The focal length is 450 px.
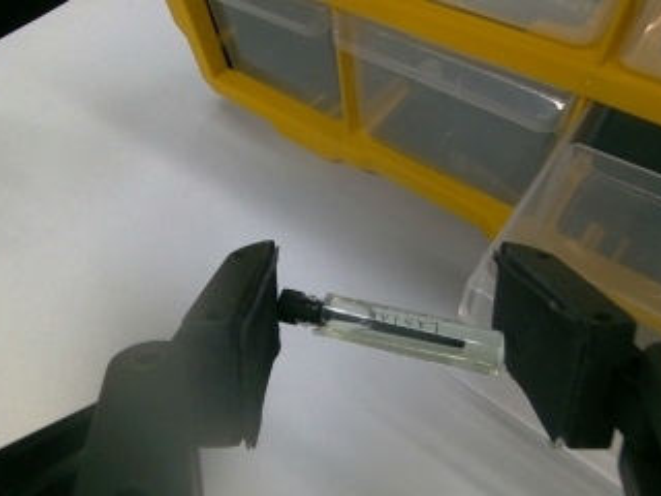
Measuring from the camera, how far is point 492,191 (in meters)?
0.23

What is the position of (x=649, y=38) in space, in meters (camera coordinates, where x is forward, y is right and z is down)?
(0.137, 0.101, -0.066)

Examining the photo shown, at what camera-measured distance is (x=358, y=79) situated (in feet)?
0.81

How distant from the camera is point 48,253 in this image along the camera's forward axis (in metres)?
0.29

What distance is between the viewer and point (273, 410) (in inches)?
8.65

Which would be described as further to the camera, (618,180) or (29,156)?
(29,156)

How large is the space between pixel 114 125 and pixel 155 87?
0.05m

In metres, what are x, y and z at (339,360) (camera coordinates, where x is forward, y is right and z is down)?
(0.228, 0.005, 0.057)

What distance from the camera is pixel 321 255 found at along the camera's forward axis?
0.863 feet

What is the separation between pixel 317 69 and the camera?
10.37 inches

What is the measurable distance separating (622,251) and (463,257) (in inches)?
3.26

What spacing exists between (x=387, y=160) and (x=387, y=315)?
19.3 cm

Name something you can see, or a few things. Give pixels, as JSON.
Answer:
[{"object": "small glass vial", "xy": [405, 333]}]

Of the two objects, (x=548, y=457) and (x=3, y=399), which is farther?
(x=3, y=399)

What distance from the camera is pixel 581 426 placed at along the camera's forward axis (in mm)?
71

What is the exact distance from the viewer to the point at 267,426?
0.22m

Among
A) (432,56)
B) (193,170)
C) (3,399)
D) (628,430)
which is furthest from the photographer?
(193,170)

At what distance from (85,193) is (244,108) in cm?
12.7
